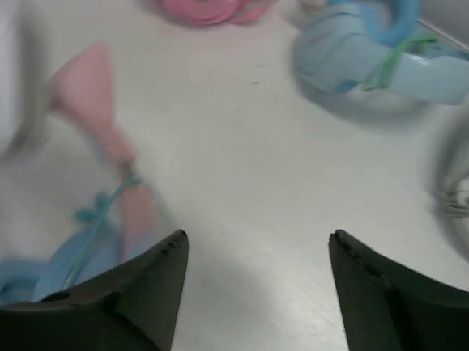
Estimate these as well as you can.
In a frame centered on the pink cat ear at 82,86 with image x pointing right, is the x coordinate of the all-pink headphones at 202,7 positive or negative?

Positive

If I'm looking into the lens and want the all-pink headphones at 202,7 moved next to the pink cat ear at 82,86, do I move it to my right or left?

Right

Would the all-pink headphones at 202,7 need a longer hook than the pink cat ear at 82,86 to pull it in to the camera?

Yes

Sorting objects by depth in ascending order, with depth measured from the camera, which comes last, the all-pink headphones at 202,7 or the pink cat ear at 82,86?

The all-pink headphones

